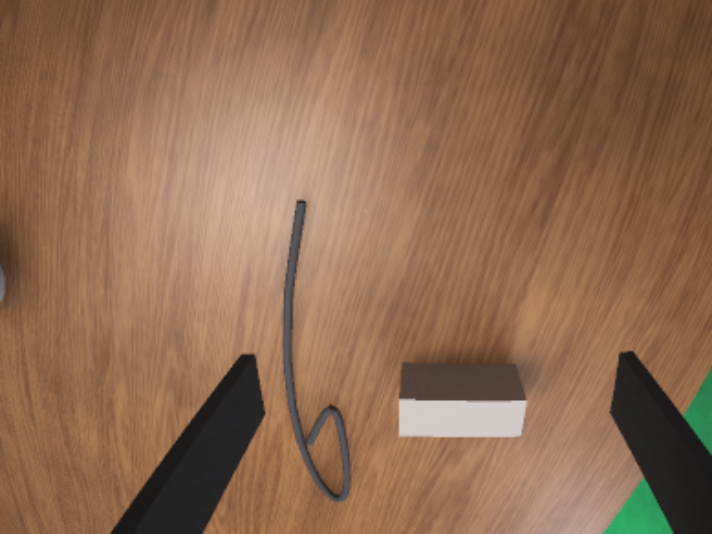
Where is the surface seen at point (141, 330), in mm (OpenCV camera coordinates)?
(-152, 44, 335)

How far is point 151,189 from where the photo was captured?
0.297 meters

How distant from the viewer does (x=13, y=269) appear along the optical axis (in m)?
0.336

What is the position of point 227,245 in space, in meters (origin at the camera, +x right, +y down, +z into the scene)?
(-0.079, -0.013, 0.303)

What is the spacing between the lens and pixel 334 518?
378 millimetres

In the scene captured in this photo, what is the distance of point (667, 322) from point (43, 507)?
0.623 metres

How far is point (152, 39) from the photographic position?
0.264 meters

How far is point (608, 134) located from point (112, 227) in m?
0.312

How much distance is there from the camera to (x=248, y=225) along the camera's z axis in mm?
297

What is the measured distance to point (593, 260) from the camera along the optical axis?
27.6cm

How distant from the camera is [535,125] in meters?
0.254

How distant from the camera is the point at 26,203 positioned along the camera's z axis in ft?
1.032
